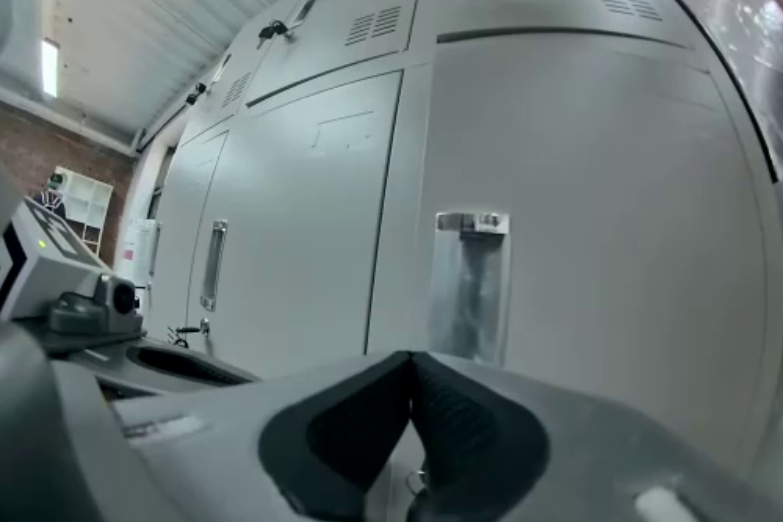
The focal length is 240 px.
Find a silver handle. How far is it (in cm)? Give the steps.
Location: (472, 286)
Edge pixels: (431, 283), (506, 288)
Size in pixels = √((506 − 431)² + (288 − 283)²) = 75 px
True size ≈ 4.5 cm
Depth = focal length × true size ÷ size in pixels = 240 × 4.5 ÷ 75 = 14.4 cm
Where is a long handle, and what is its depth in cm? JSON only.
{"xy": [210, 268], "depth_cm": 23.3}
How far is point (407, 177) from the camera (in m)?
0.17
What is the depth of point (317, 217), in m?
0.19
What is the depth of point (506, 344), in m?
0.12
